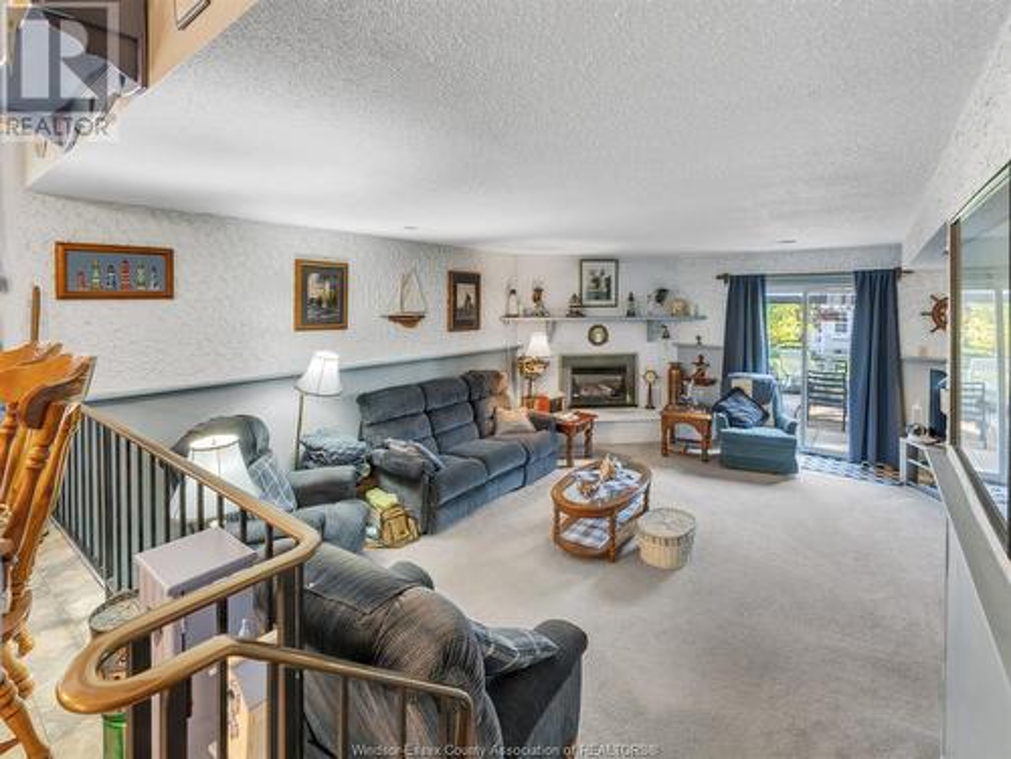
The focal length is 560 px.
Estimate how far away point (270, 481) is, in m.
3.358
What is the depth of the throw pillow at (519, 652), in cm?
184.1
